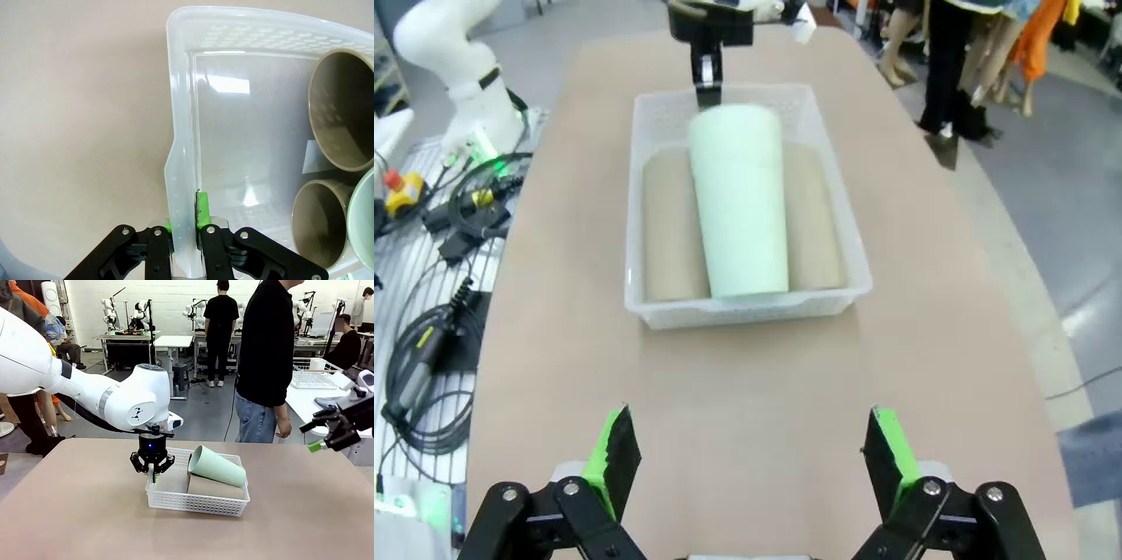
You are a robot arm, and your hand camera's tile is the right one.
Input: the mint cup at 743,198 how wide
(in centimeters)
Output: 7.2 cm
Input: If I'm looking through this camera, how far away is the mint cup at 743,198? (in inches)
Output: 12.7 in
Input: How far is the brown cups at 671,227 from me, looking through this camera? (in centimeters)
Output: 37.0 cm
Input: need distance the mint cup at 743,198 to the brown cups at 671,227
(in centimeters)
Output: 8.1 cm
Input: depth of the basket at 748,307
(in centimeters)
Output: 34.8 cm
